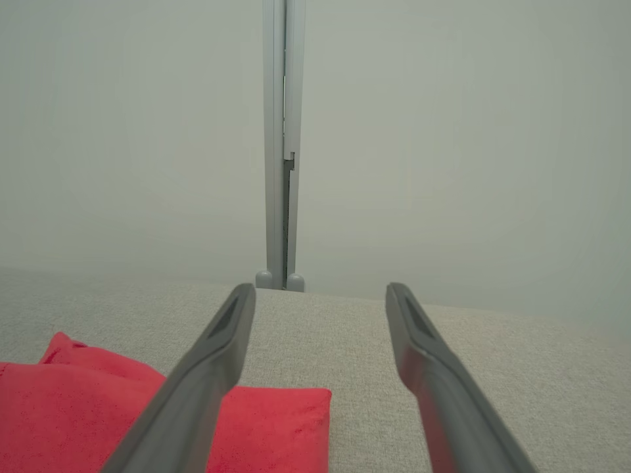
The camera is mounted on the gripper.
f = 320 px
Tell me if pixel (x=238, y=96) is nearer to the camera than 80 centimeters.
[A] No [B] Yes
B
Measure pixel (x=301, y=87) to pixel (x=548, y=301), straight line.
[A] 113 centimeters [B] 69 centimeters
B
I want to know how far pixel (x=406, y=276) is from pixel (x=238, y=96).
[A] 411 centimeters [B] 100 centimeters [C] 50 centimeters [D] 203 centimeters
C
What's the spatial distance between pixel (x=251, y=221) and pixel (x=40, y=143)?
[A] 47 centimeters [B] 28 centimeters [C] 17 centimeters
A
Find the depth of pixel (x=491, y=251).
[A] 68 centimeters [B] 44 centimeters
A
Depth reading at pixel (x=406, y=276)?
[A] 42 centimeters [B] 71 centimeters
B
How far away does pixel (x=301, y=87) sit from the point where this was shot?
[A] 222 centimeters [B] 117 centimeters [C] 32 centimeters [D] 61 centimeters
D
